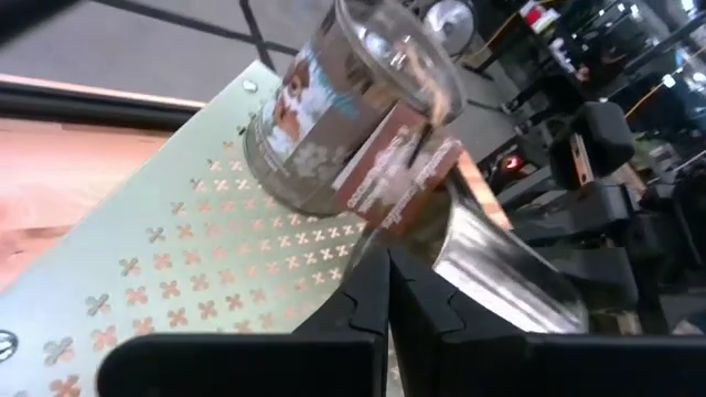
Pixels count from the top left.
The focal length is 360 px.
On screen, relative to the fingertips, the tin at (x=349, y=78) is higher.
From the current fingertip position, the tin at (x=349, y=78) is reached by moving 1.3 centimetres to the left, 5.3 centimetres up and 6.4 centimetres forward.
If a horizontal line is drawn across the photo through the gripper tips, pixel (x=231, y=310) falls below it.
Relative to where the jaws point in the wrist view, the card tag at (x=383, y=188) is 0.5 centimetres up.
